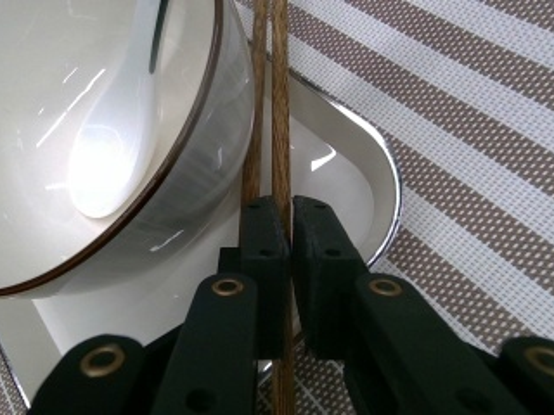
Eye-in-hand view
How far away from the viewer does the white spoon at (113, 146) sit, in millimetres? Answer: The white spoon at (113, 146) sits about 134 mm away.
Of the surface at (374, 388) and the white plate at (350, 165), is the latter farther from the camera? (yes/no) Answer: yes
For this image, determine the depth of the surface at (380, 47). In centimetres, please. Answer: Roughly 14.6 cm.
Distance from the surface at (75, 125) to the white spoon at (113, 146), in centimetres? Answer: Approximately 2.2 cm.
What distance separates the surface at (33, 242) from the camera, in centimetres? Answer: Estimated at 12.0 cm.
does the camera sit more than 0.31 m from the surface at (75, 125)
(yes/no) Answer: no
